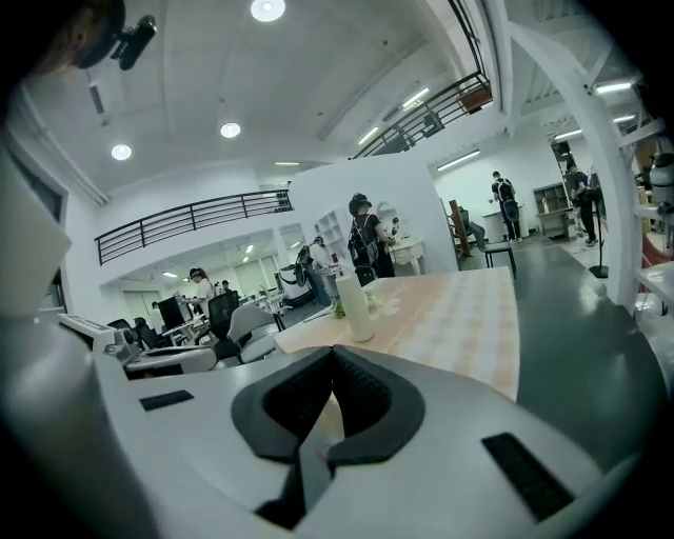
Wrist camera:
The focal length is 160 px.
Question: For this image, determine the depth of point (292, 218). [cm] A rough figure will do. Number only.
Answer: 485

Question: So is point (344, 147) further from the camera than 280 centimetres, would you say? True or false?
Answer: true

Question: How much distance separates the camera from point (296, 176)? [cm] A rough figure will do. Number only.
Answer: 425

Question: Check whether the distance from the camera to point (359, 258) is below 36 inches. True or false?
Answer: false

